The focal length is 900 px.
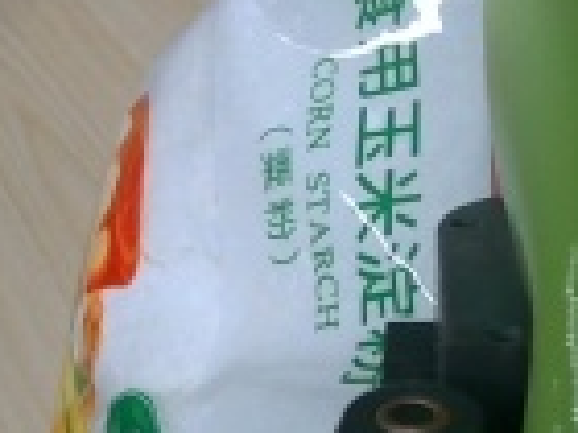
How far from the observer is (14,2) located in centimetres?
33.4

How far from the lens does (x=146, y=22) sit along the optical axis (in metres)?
0.296

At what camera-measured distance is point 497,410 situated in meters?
0.078

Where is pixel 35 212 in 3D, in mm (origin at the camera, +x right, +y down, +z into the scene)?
(-75, -1, 285)

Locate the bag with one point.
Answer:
(324, 237)

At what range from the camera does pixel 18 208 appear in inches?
11.39

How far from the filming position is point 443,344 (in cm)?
8.1

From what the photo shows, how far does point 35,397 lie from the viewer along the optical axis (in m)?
0.257

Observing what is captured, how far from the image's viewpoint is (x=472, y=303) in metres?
0.085

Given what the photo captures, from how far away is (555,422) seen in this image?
69 millimetres
